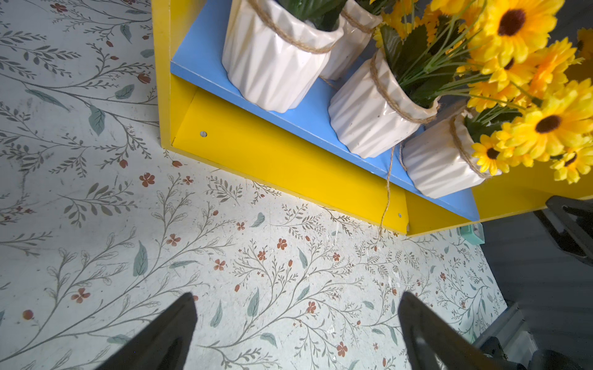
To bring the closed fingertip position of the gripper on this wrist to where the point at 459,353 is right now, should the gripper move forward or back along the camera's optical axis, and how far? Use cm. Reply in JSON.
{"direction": "back", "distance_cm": 3.4}

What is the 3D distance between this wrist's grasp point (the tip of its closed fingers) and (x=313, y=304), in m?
0.245

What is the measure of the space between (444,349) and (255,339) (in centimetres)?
25.2

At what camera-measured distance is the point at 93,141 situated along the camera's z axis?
24.5 centimetres

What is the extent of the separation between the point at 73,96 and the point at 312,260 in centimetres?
37.4

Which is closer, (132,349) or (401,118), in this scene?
(132,349)

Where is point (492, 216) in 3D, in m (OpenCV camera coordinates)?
(0.323, 0.048, 0.342)

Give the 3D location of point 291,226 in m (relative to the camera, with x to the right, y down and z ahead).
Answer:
(-0.009, 0.063, 0.335)

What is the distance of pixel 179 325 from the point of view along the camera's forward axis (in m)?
0.083

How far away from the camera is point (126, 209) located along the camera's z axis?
0.239 meters

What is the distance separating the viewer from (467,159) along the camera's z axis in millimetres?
252

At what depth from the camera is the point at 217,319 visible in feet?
0.805

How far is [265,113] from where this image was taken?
223 millimetres

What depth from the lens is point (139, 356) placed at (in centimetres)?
6.3

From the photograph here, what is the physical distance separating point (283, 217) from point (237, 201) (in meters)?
0.077

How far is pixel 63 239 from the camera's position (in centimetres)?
20.6

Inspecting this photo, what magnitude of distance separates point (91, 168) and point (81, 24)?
0.667ft

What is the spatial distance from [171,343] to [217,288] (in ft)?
0.640

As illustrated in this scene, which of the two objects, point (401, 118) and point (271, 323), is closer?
point (401, 118)

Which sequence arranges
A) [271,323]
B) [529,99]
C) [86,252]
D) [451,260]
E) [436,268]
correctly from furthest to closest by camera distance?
1. [451,260]
2. [436,268]
3. [271,323]
4. [86,252]
5. [529,99]

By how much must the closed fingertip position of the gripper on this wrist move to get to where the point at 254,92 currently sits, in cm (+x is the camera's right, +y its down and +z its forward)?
(-4.1, -13.4, 10.7)

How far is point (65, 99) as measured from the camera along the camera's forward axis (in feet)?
0.809

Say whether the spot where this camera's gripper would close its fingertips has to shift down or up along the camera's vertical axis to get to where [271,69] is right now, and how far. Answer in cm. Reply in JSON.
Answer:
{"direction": "up", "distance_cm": 14.5}

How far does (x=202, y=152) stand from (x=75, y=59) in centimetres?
18.7

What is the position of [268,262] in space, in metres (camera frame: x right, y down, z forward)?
(-0.041, 0.104, 0.298)

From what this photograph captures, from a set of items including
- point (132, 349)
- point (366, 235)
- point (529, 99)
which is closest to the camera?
point (132, 349)

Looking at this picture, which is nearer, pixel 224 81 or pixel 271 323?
pixel 224 81
